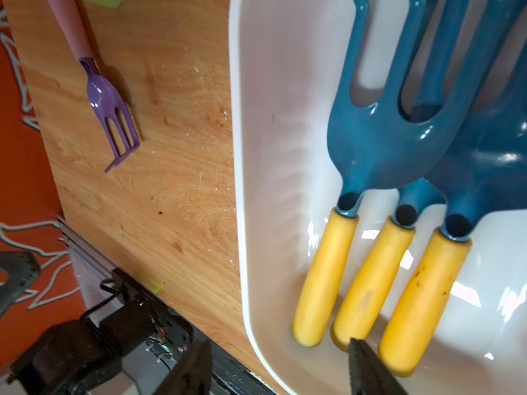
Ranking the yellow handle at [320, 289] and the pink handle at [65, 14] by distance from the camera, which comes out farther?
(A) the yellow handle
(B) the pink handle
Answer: B
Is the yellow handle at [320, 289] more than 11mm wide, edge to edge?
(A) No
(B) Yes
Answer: B
